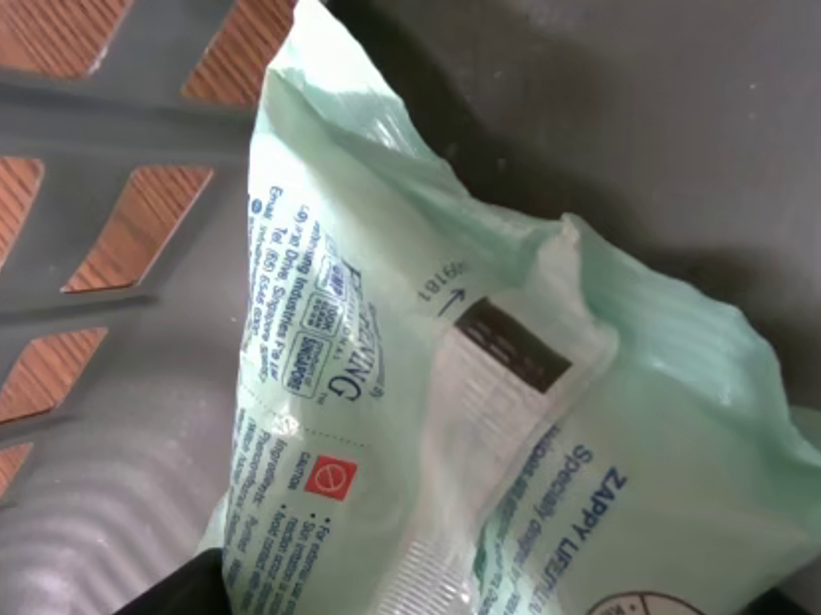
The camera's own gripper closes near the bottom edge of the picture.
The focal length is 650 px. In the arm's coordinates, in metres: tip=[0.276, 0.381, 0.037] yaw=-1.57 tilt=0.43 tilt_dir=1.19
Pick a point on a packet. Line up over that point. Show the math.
Packet: pixel (538, 479)
Spot straight below the gripper: (457, 587)
Error right in the image ~ 0.015 m
Error up in the image ~ 0.028 m
Image right, in the arm's axes = (cos(yaw), sin(yaw)) = (cos(-1.57), sin(-1.57)) = (0.001, -1.000)
Image up, in the arm's axes = (-sin(yaw), cos(yaw)) = (1.000, 0.001)
Move = error right * image right + error up * image up = 0.015 * (0.001, -1.000) + 0.028 * (1.000, 0.001) = (0.028, -0.015) m
Target = tip + move = (0.276, 0.381) + (0.028, -0.015) = (0.304, 0.366) m
Distance to move = sqrt(0.028**2 + (-0.015)**2) = 0.032 m
Lined up already (within 0.02 m)? 0.032 >= 0.02, so no
